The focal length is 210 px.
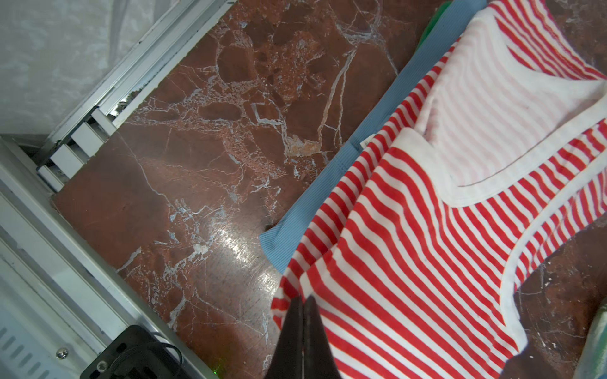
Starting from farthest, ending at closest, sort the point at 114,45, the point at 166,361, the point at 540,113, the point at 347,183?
1. the point at 114,45
2. the point at 166,361
3. the point at 540,113
4. the point at 347,183

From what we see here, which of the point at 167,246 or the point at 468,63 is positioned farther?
the point at 167,246

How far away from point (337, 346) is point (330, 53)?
21.6cm

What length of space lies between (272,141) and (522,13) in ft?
0.707

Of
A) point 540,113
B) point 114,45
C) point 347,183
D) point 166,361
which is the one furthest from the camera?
point 114,45

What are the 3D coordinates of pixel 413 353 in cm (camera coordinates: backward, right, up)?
(-14.1, 7.3, -10.2)

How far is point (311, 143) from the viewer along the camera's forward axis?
8.04 inches

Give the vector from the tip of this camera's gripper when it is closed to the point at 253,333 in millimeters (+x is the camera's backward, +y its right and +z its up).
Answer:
(-116, -49, -85)

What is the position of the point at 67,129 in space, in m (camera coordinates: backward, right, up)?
(-0.219, -0.242, 0.057)

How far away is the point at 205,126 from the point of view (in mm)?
202

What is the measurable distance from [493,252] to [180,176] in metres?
0.272

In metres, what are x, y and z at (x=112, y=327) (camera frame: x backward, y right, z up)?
(-0.208, -0.186, -0.128)

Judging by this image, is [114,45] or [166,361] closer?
[166,361]

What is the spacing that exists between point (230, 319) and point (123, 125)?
0.663 ft

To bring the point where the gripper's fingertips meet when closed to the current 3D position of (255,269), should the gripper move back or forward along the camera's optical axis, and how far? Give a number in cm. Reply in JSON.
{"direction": "forward", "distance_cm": 11.3}

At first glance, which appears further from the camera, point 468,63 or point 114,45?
point 114,45

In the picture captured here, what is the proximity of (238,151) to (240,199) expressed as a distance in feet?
0.142

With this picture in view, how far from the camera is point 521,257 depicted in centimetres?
17.2

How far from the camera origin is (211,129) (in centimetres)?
20.2

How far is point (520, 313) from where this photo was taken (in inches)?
8.43

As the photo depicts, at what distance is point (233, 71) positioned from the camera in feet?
0.656

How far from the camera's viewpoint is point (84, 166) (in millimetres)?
201

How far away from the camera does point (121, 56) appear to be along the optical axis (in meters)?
0.230

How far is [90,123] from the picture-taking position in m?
0.215

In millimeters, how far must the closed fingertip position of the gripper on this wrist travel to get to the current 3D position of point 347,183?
69

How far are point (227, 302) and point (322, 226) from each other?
151 millimetres

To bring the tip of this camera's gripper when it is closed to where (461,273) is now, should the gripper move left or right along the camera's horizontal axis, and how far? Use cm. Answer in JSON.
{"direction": "right", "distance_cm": 11.8}
